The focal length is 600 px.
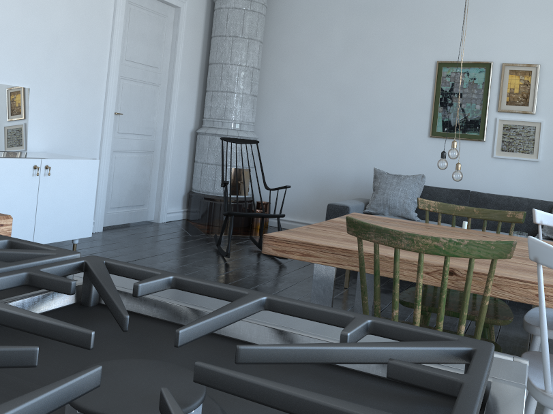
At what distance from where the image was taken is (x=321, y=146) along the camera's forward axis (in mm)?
6872

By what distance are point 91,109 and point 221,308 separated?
528 centimetres

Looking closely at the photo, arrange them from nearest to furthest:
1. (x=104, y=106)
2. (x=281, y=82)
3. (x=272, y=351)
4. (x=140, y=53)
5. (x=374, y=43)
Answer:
(x=272, y=351) → (x=104, y=106) → (x=140, y=53) → (x=374, y=43) → (x=281, y=82)

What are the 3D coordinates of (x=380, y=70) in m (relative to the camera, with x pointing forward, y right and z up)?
(6.54, 1.15, 1.51)

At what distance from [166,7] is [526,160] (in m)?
4.02

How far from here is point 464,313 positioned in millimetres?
1673

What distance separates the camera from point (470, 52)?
6.14 meters

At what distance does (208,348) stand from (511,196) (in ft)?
19.0

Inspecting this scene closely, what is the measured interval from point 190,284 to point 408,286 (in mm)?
4448

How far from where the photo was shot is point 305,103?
6919 millimetres

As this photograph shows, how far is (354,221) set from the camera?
1.76 m

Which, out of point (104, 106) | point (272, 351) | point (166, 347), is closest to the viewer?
point (272, 351)

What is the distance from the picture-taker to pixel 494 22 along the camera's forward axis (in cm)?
602

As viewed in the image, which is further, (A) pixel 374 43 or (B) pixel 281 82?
(B) pixel 281 82

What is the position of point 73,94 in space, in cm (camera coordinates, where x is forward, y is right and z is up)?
(510, -175, 97)

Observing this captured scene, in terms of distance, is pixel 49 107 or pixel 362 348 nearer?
pixel 362 348

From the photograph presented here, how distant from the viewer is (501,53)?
6.02 meters

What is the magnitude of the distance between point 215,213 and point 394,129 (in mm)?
2179

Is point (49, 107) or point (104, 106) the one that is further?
point (104, 106)

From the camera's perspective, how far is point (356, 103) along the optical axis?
6.67 m

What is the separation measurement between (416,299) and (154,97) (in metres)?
5.05

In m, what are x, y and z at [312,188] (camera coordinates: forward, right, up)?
(6.95, 0.42, 0.22)

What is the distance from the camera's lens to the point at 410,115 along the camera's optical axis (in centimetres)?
644
